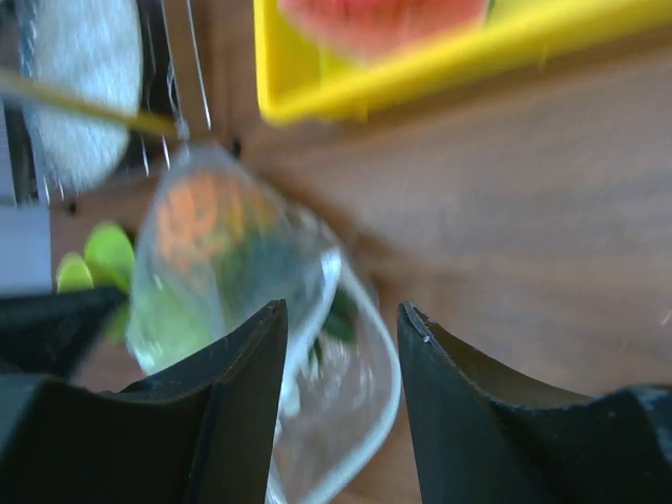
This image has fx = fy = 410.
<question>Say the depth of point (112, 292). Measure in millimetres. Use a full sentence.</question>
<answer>The scene depth at point (112, 292) is 299 mm.</answer>
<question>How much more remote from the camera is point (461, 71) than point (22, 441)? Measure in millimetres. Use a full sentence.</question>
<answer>Point (461, 71) is more remote from the camera than point (22, 441) by 227 mm.</answer>
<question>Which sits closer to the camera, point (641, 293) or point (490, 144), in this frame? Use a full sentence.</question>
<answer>For point (641, 293) versus point (490, 144), closer to the camera is point (641, 293).</answer>
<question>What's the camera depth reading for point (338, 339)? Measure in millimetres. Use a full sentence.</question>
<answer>The distance between the lens and point (338, 339) is 341 mm.</answer>
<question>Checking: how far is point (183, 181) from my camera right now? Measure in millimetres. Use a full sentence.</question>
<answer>The z-distance from the camera to point (183, 181) is 325 mm.</answer>
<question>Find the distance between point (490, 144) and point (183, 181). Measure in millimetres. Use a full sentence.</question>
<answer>As the crow flies, point (490, 144) to point (183, 181) is 230 mm.</answer>
